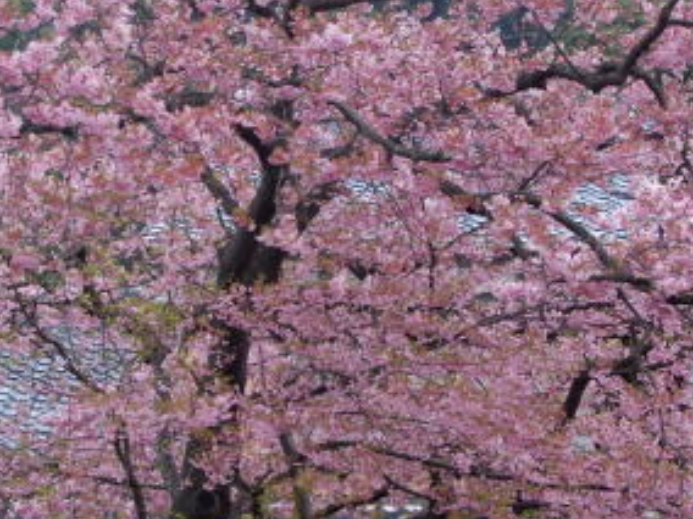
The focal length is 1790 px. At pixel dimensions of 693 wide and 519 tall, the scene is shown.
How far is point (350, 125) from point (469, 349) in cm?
158

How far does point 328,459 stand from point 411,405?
2.18ft

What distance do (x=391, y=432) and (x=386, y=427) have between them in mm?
62

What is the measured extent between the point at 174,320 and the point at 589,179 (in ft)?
8.94

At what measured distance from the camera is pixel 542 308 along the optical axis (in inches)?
455

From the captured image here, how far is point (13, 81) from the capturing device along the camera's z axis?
10.7 metres

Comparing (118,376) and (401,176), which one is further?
(118,376)

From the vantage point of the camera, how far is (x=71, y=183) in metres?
11.0

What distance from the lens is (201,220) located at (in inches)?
506

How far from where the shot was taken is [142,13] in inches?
464

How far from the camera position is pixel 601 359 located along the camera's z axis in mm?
11645

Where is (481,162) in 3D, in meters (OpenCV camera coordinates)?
(0.83, -0.60, 10.93)

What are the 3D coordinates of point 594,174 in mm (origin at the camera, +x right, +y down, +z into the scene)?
(1528, -528, 11070)

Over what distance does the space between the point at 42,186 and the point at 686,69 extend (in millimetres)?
4878

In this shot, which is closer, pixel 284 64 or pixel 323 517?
pixel 284 64

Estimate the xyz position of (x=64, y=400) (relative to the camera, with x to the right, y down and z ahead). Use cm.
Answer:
(-200, 100, 1266)

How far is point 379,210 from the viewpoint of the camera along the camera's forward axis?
455 inches

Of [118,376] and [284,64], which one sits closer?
[284,64]

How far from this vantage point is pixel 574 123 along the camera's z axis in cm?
1119

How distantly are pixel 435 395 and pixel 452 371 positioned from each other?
192mm

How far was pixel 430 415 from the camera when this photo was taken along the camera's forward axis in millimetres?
10889
